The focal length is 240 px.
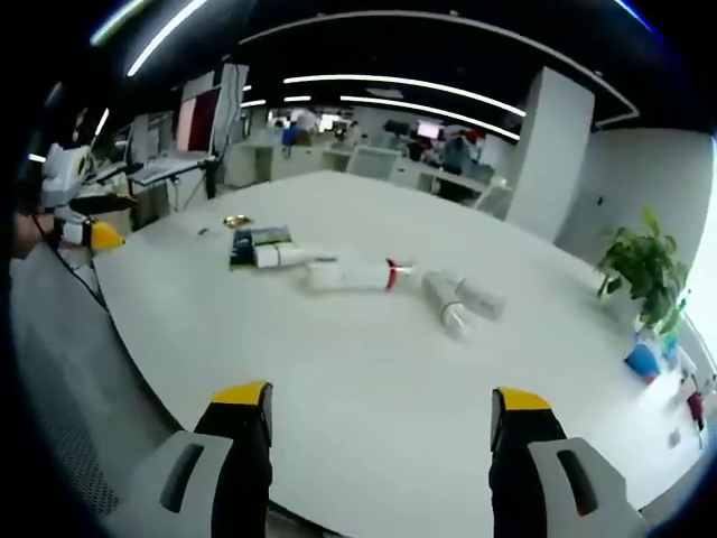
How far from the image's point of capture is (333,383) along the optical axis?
0.710 feet

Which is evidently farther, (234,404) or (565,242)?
(565,242)

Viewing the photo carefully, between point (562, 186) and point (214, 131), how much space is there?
316.3 cm

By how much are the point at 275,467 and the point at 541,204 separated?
310.1 cm

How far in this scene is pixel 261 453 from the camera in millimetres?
63

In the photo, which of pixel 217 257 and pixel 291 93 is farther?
pixel 291 93

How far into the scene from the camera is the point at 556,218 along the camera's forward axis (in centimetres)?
216.2

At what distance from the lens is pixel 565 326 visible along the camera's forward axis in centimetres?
36.2

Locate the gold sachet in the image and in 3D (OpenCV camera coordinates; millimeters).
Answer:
(236,221), at (-318, -137, 478)

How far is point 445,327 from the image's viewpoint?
0.314 m

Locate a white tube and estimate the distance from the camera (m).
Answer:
[285, 256], 0.347 m

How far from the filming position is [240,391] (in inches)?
3.31

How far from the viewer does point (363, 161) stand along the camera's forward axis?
5.697ft

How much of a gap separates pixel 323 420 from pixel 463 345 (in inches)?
7.91

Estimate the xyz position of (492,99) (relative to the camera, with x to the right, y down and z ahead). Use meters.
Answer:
(2.439, -3.682, 3.300)

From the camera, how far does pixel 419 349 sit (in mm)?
275

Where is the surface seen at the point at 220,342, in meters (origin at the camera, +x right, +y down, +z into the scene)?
(-0.172, 0.071, 0.221)

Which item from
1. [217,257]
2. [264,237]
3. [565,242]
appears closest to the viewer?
[217,257]

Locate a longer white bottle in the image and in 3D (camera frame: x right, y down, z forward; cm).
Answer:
(348, 274), at (-3.3, -0.8, 32.6)

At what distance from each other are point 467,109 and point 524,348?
18.987 ft

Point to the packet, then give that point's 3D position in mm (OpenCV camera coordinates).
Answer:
(259, 239), at (-221, -79, 419)
